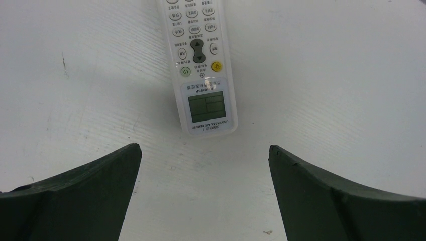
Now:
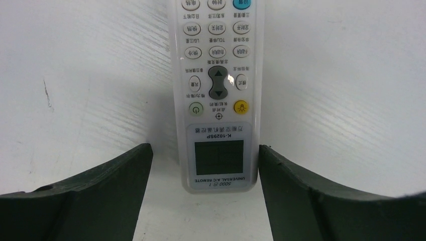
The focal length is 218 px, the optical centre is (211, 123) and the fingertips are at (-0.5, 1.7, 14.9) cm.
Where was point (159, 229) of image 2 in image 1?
[152, 177]
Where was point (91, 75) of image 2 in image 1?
[99, 48]
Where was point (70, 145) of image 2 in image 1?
[81, 105]
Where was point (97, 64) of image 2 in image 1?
[103, 40]
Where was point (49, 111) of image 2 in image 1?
[65, 78]
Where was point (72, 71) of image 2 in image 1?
[84, 46]
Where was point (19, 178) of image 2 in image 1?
[38, 134]
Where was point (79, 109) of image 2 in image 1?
[89, 75]
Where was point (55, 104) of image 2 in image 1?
[70, 72]
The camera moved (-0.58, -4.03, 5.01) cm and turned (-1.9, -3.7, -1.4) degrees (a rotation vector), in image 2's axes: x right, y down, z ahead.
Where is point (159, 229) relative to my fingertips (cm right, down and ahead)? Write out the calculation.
In image 1: (152, 177)
Lens distortion: small
With the camera's turn undone = (152, 177) rotated by (1.9, 3.7, 1.4) degrees = (166, 167)
Disparity in y = 167 - 229 = -62 px
Pixels from centre = 167 - 123 = 44 px
Depth = (focal length * move down - pixels from centre * move ahead) / disparity = (218 * (-4.03) - 44 * 5.01) / (-62) = (-878.54 - 220.44) / (-62) = -1098.98 / (-62) = 17.7 cm
Right of the camera = (x - centre x) * depth / focal length = (159 - 211) * 17.7 / 218 = -4.2 cm
Down from the camera = (y - centre y) * depth / focal length = (229 - 123) * 17.7 / 218 = 8.6 cm
From the fingertips = (right, down, depth) - fingertips = (-4.2, 8.6, 17.7) - (-0.5, 1.7, 14.9) = (-3.7, 6.9, 2.8) cm
Between the fingers? no
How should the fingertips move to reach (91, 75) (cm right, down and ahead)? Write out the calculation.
In image 1: (99, 48)
Lens distortion: small
With the camera's turn undone = (99, 48) rotated by (1.9, 3.7, 1.4) degrees = (117, 40)
Disparity in y = 40 - 75 = -35 px
Pixels from centre = 40 - 123 = -83 px
Depth = (focal length * move down - pixels from centre * move ahead) / disparity = (218 * (-4.03) - (-83) * 5.01) / (-35) = (-878.54 - (-415.83)) / (-35) = -462.71 / (-35) = 13.2 cm
Right of the camera = (x - centre x) * depth / focal length = (91 - 211) * 13.2 / 218 = -7.3 cm
Down from the camera = (y - centre y) * depth / focal length = (75 - 123) * 13.2 / 218 = -2.9 cm
From the fingertips = (right, down, depth) - fingertips = (-7.3, -2.9, 13.2) - (-0.5, 1.7, 14.9) = (-6.8, -4.6, -1.7) cm
Between the fingers? no
